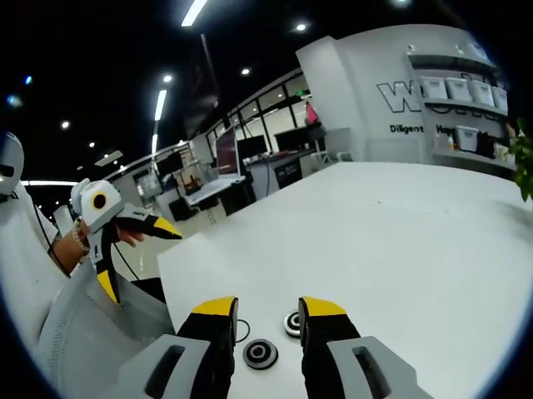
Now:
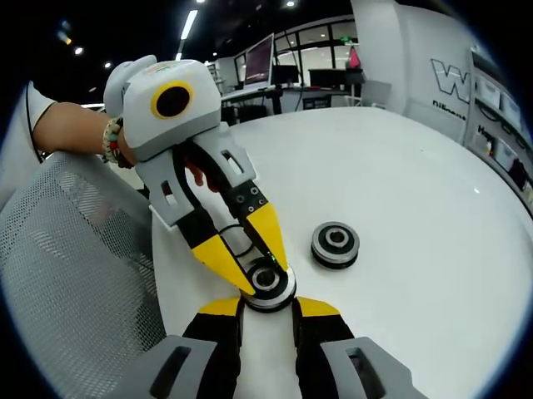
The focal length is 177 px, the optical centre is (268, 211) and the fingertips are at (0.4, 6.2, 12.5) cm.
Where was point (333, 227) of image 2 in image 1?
[297, 313]
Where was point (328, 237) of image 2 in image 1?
[293, 321]
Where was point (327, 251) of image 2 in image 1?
[294, 330]
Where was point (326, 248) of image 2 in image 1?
[293, 328]
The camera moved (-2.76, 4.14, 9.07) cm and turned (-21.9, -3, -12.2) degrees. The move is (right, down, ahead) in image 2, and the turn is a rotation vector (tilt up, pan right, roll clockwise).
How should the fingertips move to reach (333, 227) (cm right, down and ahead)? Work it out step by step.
In image 1: (297, 313)
Lens distortion: too large to triangulate
Depth by eye ≈ 14.7 cm
Right of the camera ≈ 5.7 cm
Down from the camera ≈ 1.4 cm
From the fingertips = (right, down, depth) − fingertips = (5.7, 1.4, 14.7) − (0.4, 6.2, 12.5) = (5.3, -4.8, 2.2) cm
Between the fingers? no
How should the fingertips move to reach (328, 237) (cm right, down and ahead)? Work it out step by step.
In image 1: (293, 321)
Lens distortion: large, but it has little effect on this depth
Corrected for the turn = (293, 321) rotated by (21.9, 3, 12.2) degrees = (284, 246)
Disparity in x = 284 − 328 = -44 px
Pixels from centre = 284 − 268 = 16 px
Depth = (focal length × move right − pixels from centre × move ahead) ÷ disparity = (177 × (-2.76) − 16 × 9.07) ÷ (-44) = (-488.52 − 145.12) ÷ (-44) = -633.64 ÷ (-44) = 14.4 cm
Right of the camera ≈ 5.1 cm
Down from the camera ≈ 2.2 cm
From the fingertips = (right, down, depth) − fingertips = (5.1, 2.2, 14.4) − (0.4, 6.2, 12.5) = (4.7, -4.0, 1.9) cm
Between the fingers? no
